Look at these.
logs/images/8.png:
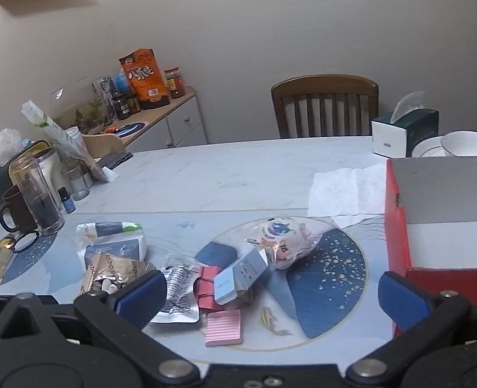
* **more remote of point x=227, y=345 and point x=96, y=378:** point x=227, y=345
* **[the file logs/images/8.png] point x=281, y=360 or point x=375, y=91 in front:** point x=281, y=360
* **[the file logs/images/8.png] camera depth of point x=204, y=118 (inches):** 60.3
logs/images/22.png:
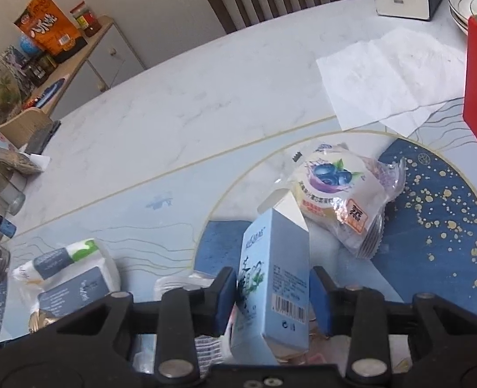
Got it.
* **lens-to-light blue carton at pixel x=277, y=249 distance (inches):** 5.6
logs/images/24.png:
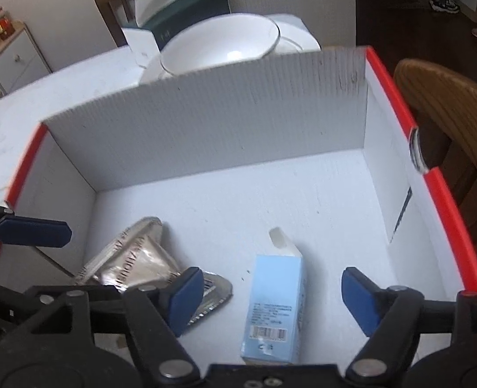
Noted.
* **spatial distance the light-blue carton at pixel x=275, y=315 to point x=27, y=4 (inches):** 56.0
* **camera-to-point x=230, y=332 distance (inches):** 8.6
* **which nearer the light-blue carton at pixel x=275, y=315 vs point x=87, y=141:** light-blue carton at pixel x=275, y=315
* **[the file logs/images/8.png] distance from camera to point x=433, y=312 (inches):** 2.8
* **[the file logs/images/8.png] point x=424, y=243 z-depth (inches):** 15.4
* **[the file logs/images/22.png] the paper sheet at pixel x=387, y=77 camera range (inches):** 12.5
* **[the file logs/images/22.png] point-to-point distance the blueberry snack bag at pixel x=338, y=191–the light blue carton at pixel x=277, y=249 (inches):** 3.6
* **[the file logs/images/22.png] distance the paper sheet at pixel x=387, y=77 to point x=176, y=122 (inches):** 10.8
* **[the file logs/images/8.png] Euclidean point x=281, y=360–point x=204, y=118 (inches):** 53.3
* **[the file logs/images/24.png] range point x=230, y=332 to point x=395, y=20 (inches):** 89.6
